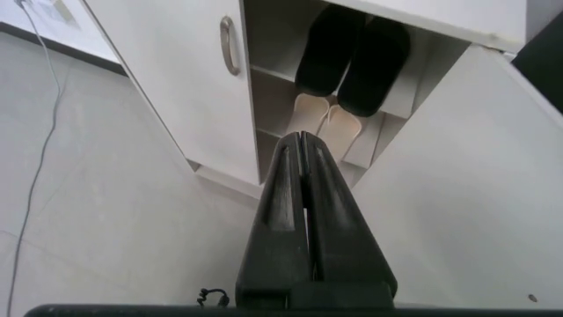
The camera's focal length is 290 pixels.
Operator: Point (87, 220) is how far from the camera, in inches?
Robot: 42.5 in
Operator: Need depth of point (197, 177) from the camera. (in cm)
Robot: 112.7 cm
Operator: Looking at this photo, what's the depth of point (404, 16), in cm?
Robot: 30.4 cm
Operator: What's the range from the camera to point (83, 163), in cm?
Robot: 115.6 cm
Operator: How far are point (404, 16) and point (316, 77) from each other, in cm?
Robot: 25.5 cm
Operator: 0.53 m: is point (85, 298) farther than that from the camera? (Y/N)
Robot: Y
